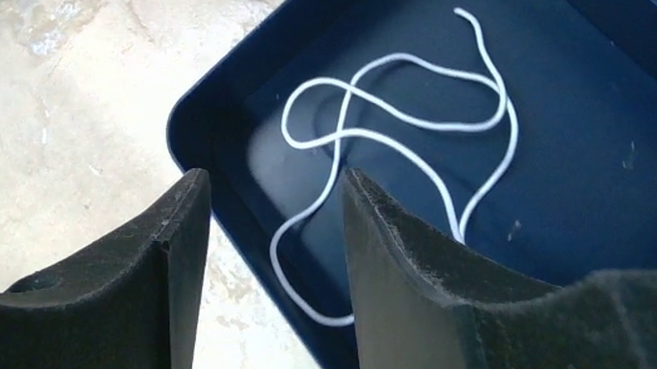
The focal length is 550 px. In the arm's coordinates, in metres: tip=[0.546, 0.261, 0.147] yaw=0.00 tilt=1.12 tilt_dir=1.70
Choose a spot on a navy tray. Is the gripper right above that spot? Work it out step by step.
Navy tray: pixel (648, 182)
Where the gripper would land: (347, 202)
Gap right in the image ~ 0.132 m
Gap up in the image ~ 0.006 m
Image right, in the arm's axes = (cos(yaw), sin(yaw)) = (cos(0.00), sin(0.00)) = (1.000, 0.000)
Image up, in the arm's axes = (-sin(yaw), cos(yaw)) = (0.000, 1.000)
Move = gap right * image right + gap up * image up = 0.132 * (1.000, 0.000) + 0.006 * (0.000, 1.000) = (0.132, 0.006) m
Target = tip + move = (0.546, 0.261) + (0.132, 0.006) = (0.678, 0.267) m
Distance to move = sqrt(0.132**2 + 0.006**2) = 0.132 m
Lined up (within 0.02 m)? 0.132 >= 0.02, so no
